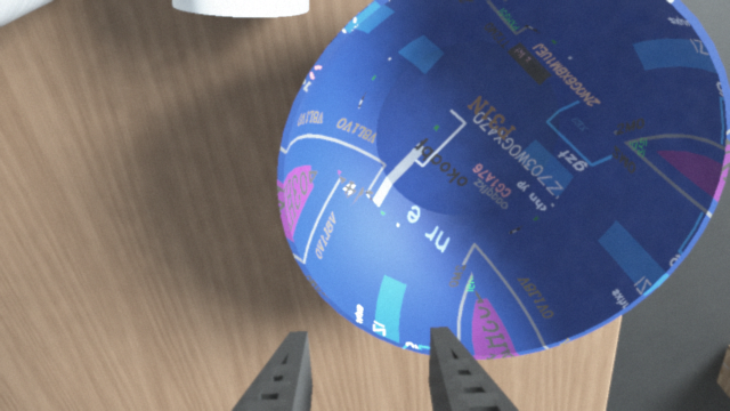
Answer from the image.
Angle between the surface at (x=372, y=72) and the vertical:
43°
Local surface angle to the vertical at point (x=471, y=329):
11°
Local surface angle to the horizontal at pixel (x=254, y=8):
21°
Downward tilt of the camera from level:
62°
